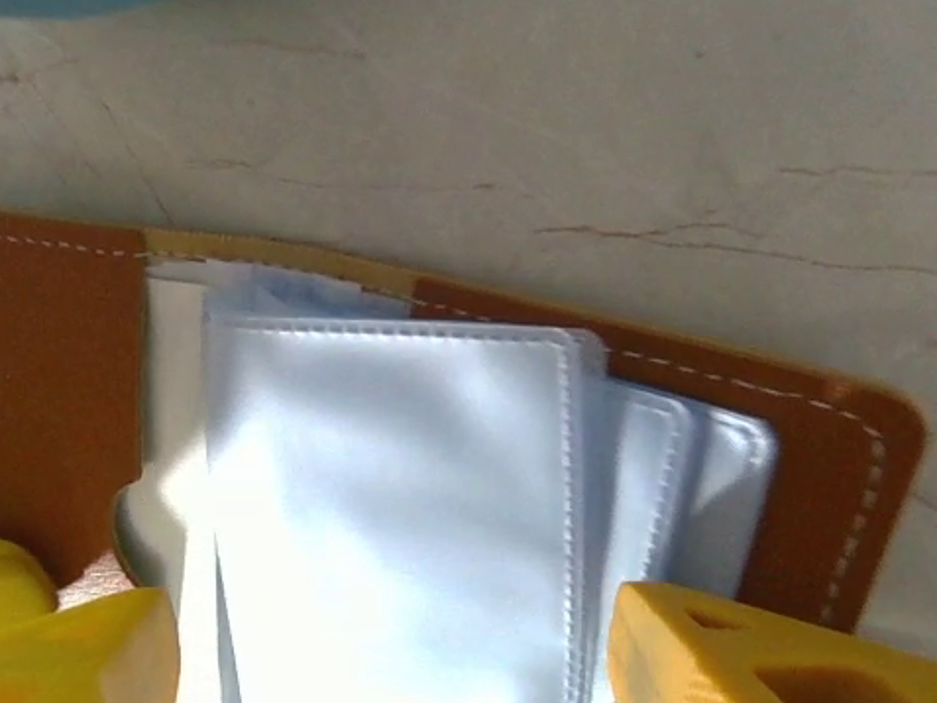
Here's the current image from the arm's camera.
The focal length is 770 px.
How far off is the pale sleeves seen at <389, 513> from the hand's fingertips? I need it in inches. Around 0.6 inches
